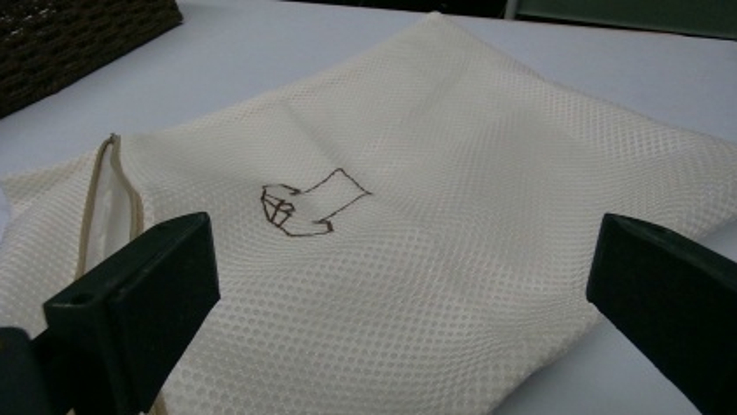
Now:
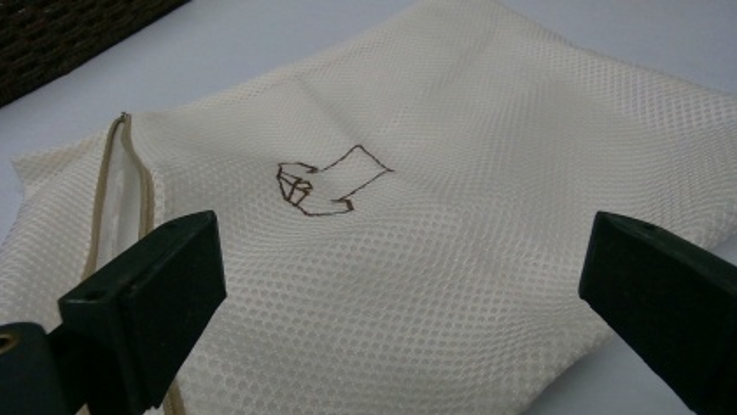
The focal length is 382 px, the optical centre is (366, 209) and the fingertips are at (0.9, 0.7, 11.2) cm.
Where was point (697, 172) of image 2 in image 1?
[646, 198]
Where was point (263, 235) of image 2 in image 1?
[247, 255]
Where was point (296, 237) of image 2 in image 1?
[278, 257]
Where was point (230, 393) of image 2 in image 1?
[212, 405]
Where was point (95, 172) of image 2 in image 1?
[83, 192]
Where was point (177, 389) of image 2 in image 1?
[162, 402]
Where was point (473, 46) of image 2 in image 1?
[449, 76]
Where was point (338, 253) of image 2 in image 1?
[317, 272]
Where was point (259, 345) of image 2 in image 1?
[241, 360]
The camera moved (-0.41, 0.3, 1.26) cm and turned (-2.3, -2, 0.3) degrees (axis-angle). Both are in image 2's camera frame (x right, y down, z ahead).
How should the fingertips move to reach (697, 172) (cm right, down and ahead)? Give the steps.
In image 1: (646, 198)
Lens distortion: small
With the camera's turn undone = (646, 198) rotated by (2.3, 2, -0.3) degrees = (668, 181)
Shift in x = 668 - 697 = -29 px
Pixels from centre = 668 - 366 = 302 px
Depth = (focal length × move right - pixels from centre × move ahead) / shift = (382 × (-0.41) - 302 × 1.26) / (-29) = (-156.62 - 380.52) / (-29) = -537.14 / (-29) = 18.5 cm
Right of the camera ≈ 16.2 cm
Down from the camera ≈ -1.8 cm
From the fingertips = (right, down, depth) - fingertips = (16.2, -1.8, 18.5) - (0.9, 0.7, 11.2) = (15.3, -2.5, 7.3) cm
Would closing now pinch that exact spot? no
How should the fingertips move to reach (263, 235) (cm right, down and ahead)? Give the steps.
In image 1: (247, 255)
Lens distortion: small
With the camera's turn undone = (247, 255) rotated by (2.3, 2, -0.3) degrees = (262, 240)
Shift in y = 240 - 235 = 5 px, too small to triangulate
Depth ≈ 17.8 cm
Right of the camera = (x - centre x) × depth / focal length = (263 - 366) × 17.8 / 382 = -4.8 cm
Down from the camera = (y - centre y) × depth / focal length = (235 - 209) × 17.8 / 382 = 1.2 cm
From the fingertips = (right, down, depth) - fingertips = (-4.8, 1.2, 17.8) - (0.9, 0.7, 11.2) = (-5.7, 0.5, 6.6) cm
Would closing now pinch that exact spot? no
